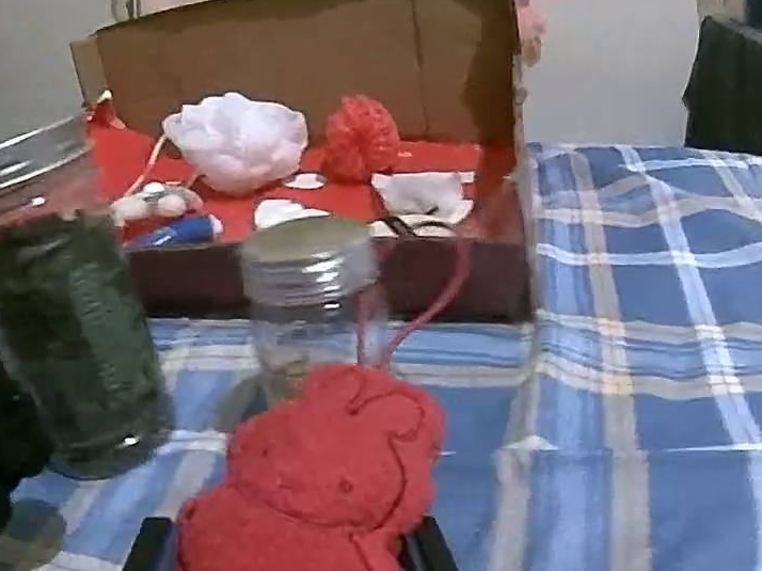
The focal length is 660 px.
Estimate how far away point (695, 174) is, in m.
0.371
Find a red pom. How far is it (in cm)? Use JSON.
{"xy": [359, 131], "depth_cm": 41.4}
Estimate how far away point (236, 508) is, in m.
0.112
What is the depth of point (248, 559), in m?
0.104
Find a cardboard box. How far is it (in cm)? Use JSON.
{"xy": [412, 40], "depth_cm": 44.5}
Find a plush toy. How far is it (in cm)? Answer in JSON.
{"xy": [287, 555], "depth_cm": 10.3}
